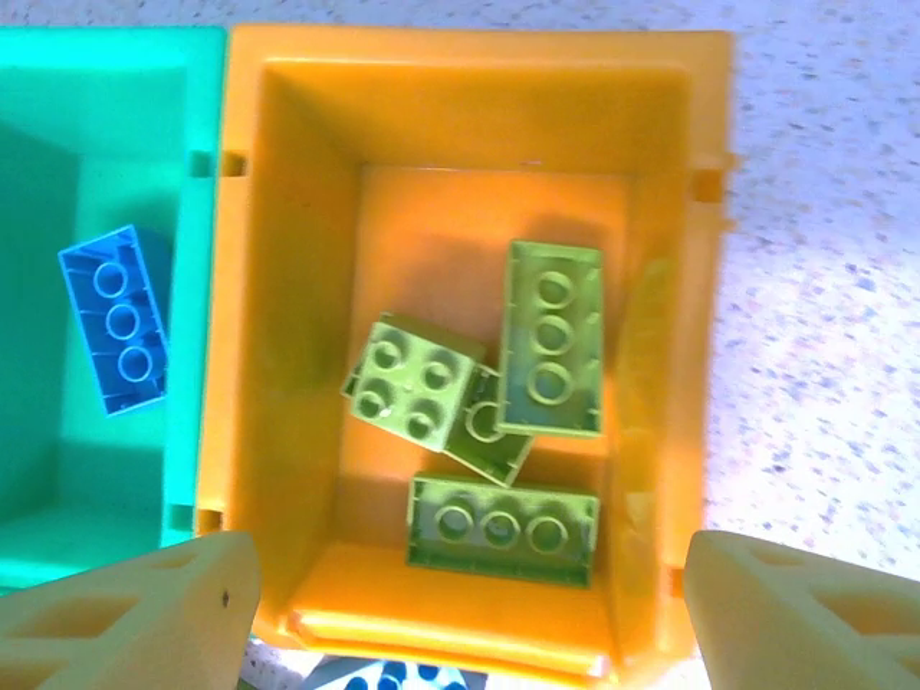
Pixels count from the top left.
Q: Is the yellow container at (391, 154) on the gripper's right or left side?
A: left
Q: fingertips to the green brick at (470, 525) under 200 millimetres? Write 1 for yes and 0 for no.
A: 1
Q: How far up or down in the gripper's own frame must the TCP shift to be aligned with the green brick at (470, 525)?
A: down 6.6 centimetres
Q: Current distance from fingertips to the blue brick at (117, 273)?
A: 18.6 centimetres
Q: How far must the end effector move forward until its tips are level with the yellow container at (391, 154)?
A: 13.9 centimetres
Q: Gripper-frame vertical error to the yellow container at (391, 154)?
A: up 4.7 centimetres
